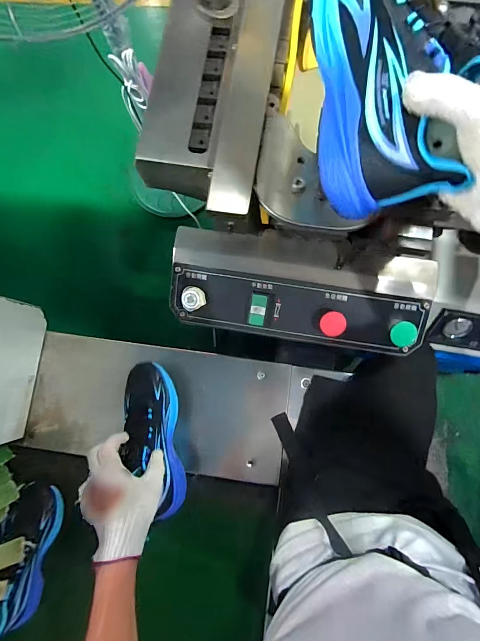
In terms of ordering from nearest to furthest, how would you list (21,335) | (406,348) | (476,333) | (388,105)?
1. (388,105)
2. (406,348)
3. (21,335)
4. (476,333)

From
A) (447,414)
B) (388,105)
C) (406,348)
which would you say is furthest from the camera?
(447,414)

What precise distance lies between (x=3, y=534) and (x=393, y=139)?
35.07 inches

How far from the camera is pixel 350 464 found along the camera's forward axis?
22.43 inches

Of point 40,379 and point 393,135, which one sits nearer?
point 393,135

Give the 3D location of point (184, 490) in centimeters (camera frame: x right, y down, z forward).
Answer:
(-9.6, 29.2, 56.8)

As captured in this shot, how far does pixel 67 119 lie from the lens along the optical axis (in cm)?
148.7

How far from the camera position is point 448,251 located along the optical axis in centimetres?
63.6

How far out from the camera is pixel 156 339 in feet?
3.755

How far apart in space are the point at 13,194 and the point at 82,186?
32.8 centimetres

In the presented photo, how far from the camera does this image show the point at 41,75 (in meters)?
1.383

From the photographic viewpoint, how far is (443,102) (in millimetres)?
259

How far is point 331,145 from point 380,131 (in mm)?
43

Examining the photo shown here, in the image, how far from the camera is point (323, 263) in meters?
0.576

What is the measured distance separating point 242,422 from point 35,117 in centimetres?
164.1

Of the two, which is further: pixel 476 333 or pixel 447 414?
pixel 447 414

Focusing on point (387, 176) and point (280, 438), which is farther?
point (280, 438)

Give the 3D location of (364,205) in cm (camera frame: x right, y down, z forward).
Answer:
(12.1, -11.1, 32.0)

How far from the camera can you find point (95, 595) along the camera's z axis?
0.405 meters

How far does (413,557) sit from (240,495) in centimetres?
31.1

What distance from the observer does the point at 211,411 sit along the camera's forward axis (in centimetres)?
68.4

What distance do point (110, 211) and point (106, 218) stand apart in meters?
0.039

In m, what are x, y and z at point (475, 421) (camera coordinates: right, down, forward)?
(0.910, 0.389, 1.278)
